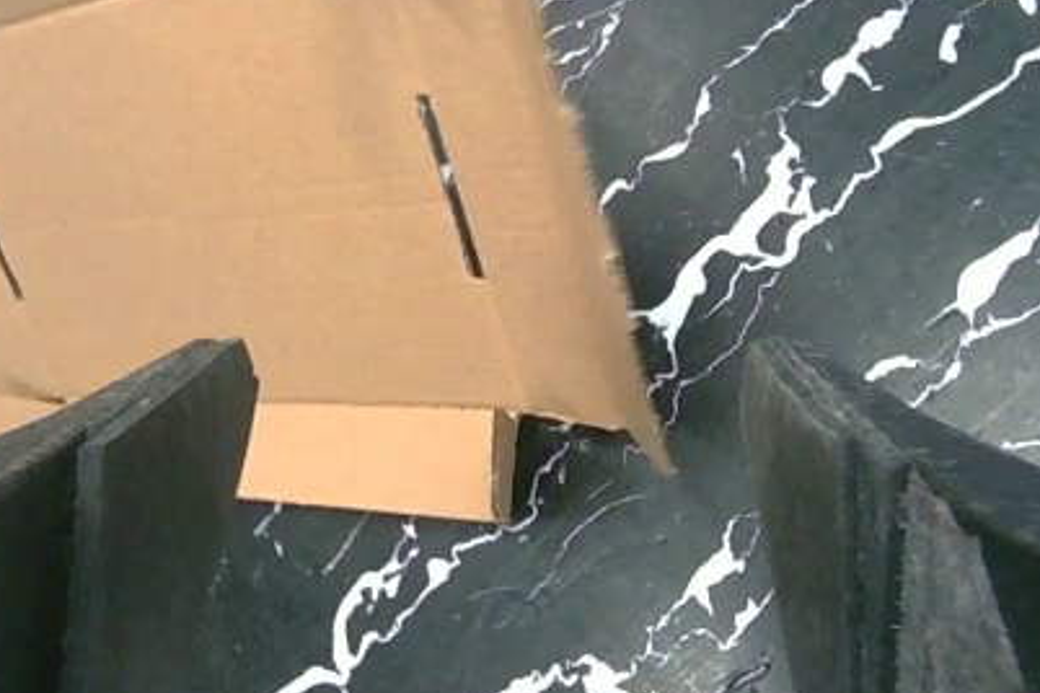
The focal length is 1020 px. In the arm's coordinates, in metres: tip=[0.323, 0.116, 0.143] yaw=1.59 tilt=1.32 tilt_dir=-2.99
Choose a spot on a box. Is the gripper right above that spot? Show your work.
Box: pixel (125, 94)
Where the gripper would land: (735, 493)
Gap right in the image: about -0.136 m
Gap up in the image: about 0.106 m
Image right, in the arm's axes = (cos(yaw), sin(yaw)) = (cos(1.59), sin(1.59)) = (-0.019, 1.000)
Image up, in the arm's axes = (-sin(yaw), cos(yaw)) = (-1.000, -0.019)
Move = gap right * image right + gap up * image up = -0.136 * (-0.019, 1.000) + 0.106 * (-1.000, -0.019) = (-0.103, -0.138) m
Goal = tip + move = (0.323, 0.116) + (-0.103, -0.138) = (0.220, -0.022) m
Length of the move = sqrt((-0.103)^2 + (-0.138)^2) = 0.172 m
Lined up (within 0.02 m)? 0.172 >= 0.02, so no
